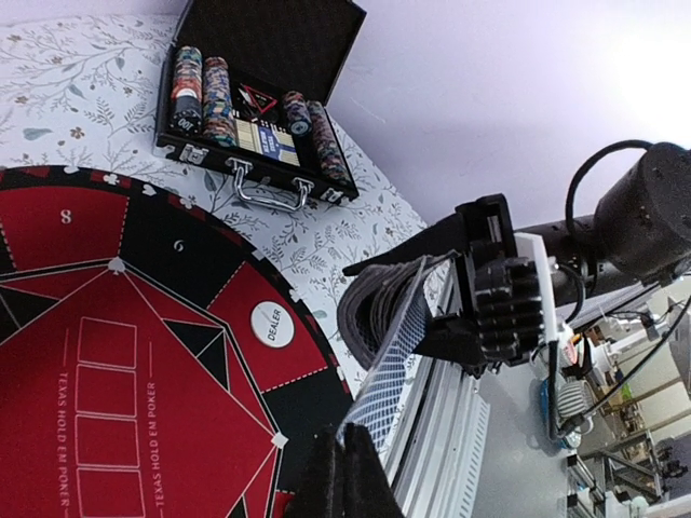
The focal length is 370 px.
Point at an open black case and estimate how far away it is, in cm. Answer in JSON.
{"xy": [259, 108], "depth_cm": 49.8}
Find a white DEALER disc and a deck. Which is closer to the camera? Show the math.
White DEALER disc: at (272, 324), depth ≈ 34.6 cm
Deck: at (376, 302), depth ≈ 16.3 cm
Comparison: 16.3 < 34.6
Answer: deck
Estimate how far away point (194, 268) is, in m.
0.322
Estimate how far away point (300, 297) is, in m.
0.397
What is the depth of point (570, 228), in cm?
19.5
